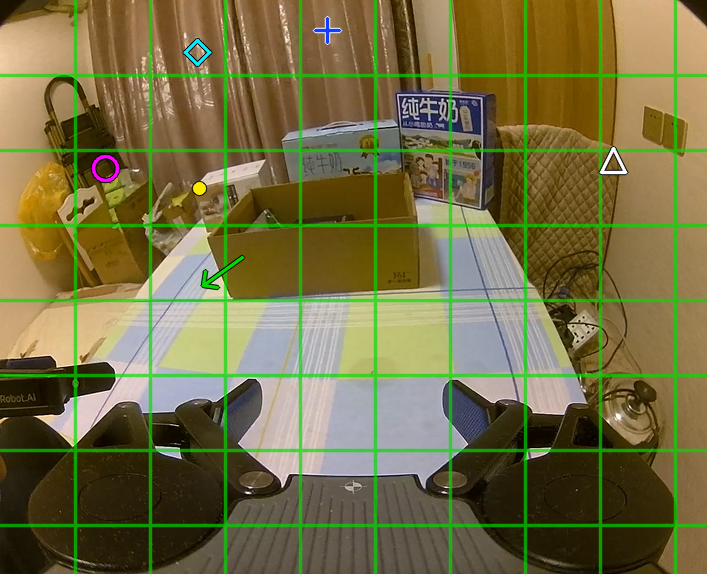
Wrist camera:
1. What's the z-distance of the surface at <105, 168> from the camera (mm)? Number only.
1516
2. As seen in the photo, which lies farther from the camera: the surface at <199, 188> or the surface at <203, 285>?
surface at <199, 188>
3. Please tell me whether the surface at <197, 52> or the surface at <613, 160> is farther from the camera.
surface at <197, 52>
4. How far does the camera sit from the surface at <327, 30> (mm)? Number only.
1178
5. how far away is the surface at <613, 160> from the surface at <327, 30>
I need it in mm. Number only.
1359
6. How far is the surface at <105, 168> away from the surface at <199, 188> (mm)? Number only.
1513
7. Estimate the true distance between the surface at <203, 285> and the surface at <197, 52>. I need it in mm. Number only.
1500
